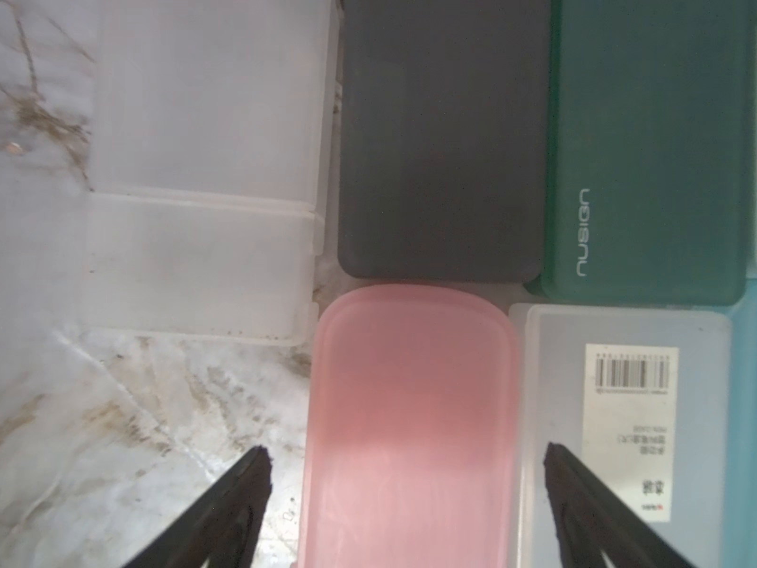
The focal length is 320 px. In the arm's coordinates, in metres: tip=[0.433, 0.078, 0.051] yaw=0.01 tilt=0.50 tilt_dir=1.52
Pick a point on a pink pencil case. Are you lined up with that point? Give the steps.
Pink pencil case: pixel (412, 394)
Where the gripper would land: (408, 439)
Error right in the picture ≈ 0.001 m
Error up in the picture ≈ 0.015 m
Picture right, in the arm's axes = (cos(yaw), sin(yaw)) = (cos(0.01), sin(0.01)) = (1.000, 0.010)
Picture up, in the arm's axes = (-sin(yaw), cos(yaw)) = (-0.010, 1.000)
Move = error right × picture right + error up × picture up = 0.001 × (1.000, 0.010) + 0.015 × (-0.010, 1.000) = (0.001, 0.015) m
Goal = tip + move = (0.433, 0.078) + (0.001, 0.015) = (0.434, 0.093) m
Length of the move = √(0.001² + 0.015²) = 0.015 m
Lined up (within 0.02 m)? 0.015 < 0.02, so yes
